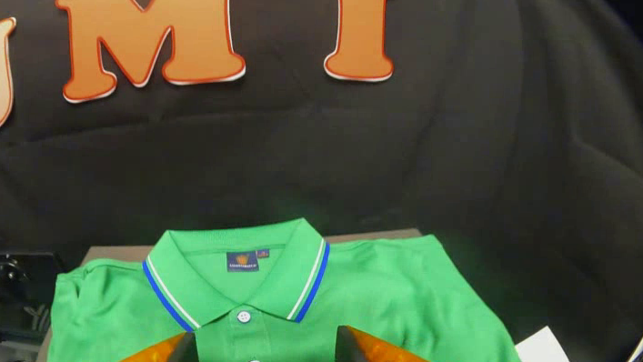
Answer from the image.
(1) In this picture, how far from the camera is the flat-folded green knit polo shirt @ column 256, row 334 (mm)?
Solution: 164 mm, roughly.
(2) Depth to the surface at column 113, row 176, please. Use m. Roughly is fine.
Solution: 0.54 m from the camera.
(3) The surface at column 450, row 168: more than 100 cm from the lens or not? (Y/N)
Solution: N.
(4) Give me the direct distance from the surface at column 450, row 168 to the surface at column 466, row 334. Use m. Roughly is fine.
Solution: Best guess: 0.69 m.
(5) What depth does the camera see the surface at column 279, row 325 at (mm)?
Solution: Its depth is about 173 mm.
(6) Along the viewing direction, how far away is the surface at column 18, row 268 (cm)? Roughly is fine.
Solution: I'd say 22 cm.
